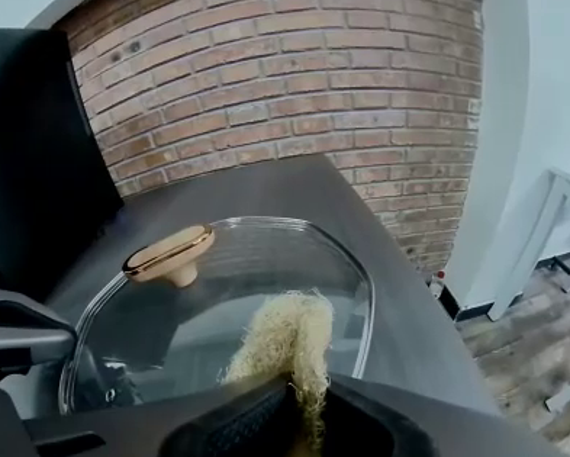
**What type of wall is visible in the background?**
A brick wall

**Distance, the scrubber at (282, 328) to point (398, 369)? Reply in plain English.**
The estimated distance from point (398, 369) to the scrubber at (282, 328) is 8.2 centimeters.

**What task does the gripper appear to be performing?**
Scrubbing a glass lid

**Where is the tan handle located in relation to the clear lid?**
The tan handle is on top of the clear lid.

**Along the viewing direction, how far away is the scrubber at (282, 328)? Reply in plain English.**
The image puts the scrubber at (282, 328) at a depth of 11.4 centimeters.

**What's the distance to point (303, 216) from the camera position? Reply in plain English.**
The z-distance from the camera to point (303, 216) is 31.6 centimeters.

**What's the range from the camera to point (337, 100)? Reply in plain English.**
From the lens, point (337, 100) is about 60.4 centimeters away.

